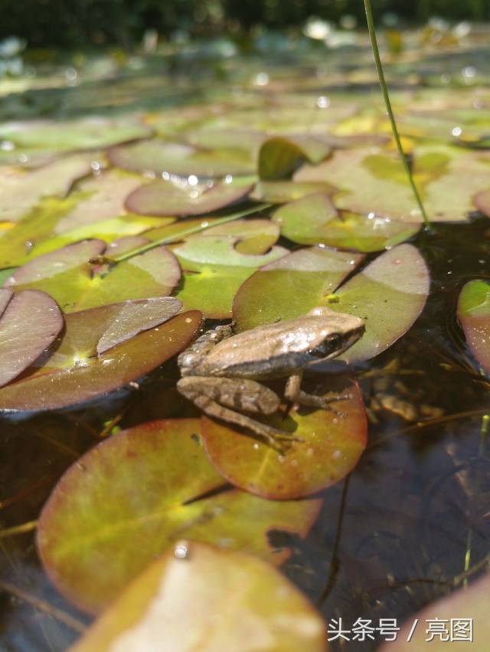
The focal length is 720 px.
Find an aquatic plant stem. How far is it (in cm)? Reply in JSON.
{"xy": [178, 236], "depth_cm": 19.5}
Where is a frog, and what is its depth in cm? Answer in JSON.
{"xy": [262, 359], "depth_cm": 14.8}
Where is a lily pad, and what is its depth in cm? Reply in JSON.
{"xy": [150, 512], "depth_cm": 12.4}
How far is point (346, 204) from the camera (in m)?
0.20
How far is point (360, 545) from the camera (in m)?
0.12
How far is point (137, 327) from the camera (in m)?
0.16
